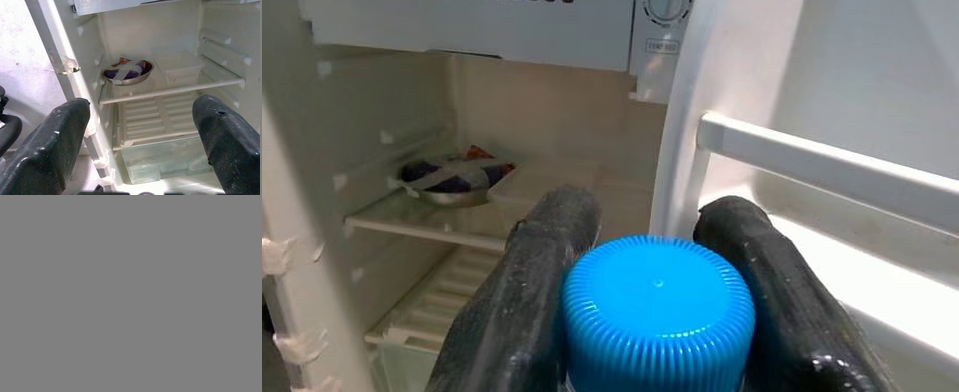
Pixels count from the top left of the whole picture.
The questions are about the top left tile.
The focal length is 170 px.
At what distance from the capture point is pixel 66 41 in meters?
0.267

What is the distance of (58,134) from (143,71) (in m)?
0.446

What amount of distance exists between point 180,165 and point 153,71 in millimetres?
366

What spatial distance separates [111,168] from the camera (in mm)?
455

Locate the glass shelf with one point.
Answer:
(170, 86)

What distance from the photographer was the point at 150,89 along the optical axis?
453 mm

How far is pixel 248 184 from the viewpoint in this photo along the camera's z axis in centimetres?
5.8

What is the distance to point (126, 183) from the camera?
2.043 ft

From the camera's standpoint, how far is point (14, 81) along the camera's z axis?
78.1 centimetres

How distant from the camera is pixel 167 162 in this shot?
58.6cm

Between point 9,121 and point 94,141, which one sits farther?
point 9,121

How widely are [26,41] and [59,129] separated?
0.764 m

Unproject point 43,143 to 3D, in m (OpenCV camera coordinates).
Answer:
(-0.030, 0.016, 0.058)

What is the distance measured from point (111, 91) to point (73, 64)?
7.34 inches

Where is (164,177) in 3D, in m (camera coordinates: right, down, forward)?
(0.130, 0.312, 0.632)

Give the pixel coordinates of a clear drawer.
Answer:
(162, 159)

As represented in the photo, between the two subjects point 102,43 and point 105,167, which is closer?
point 105,167

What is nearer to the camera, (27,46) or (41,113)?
(27,46)

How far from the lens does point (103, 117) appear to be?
0.447m

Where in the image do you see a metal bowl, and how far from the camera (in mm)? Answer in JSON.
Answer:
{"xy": [128, 71], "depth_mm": 483}
